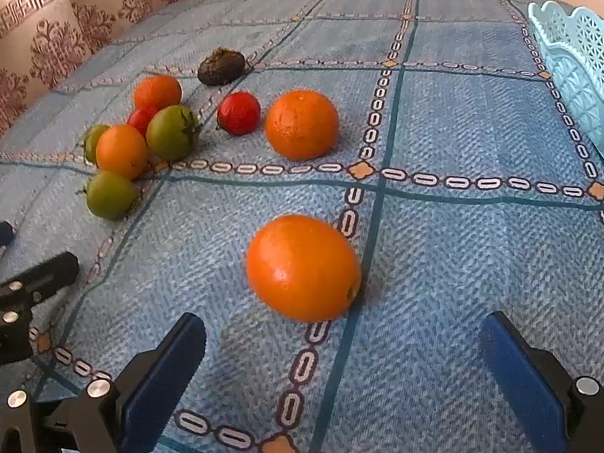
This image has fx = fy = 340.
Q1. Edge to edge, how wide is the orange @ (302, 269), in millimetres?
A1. 41 millimetres

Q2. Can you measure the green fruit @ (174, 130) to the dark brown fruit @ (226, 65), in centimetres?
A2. 9.9 centimetres

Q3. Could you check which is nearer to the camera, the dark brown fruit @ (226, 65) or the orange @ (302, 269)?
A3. The orange

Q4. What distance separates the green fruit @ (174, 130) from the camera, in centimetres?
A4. 17.5 centimetres

